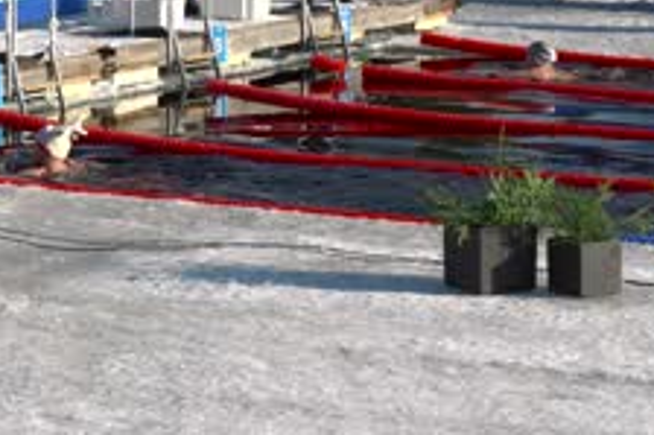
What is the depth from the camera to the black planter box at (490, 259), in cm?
971.9
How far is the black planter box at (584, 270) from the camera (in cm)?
962.5
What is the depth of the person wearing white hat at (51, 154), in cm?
1414.8
